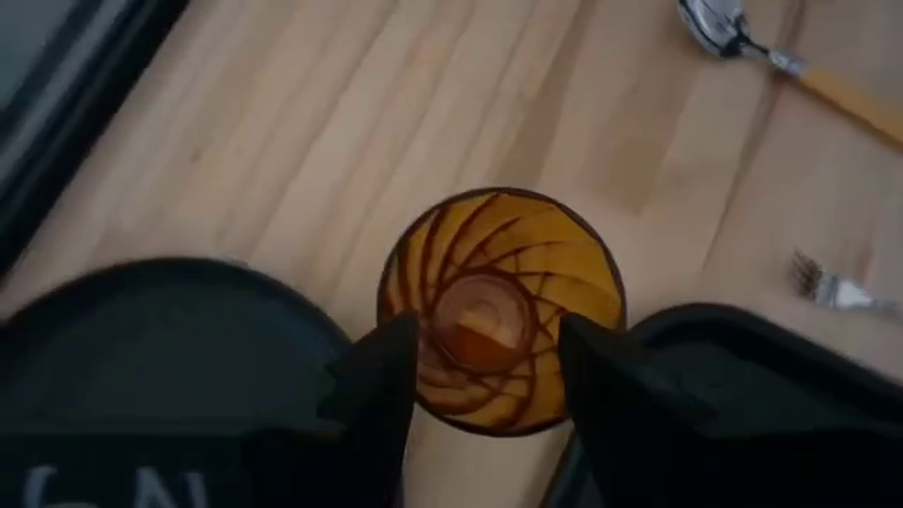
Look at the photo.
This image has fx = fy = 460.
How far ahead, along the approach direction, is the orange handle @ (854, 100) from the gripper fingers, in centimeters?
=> 22.2
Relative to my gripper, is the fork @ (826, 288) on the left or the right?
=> right
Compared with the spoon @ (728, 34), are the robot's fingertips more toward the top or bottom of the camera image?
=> Bottom
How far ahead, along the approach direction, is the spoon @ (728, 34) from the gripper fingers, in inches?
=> 9.4
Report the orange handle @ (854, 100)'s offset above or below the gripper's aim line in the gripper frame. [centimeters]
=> 5.1 up
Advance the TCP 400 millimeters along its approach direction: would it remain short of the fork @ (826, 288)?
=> No
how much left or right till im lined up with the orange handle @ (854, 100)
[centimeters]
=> 25.4 to the right
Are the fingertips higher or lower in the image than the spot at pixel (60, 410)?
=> Higher
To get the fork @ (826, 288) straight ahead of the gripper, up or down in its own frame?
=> down
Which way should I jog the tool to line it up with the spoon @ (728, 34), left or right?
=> right
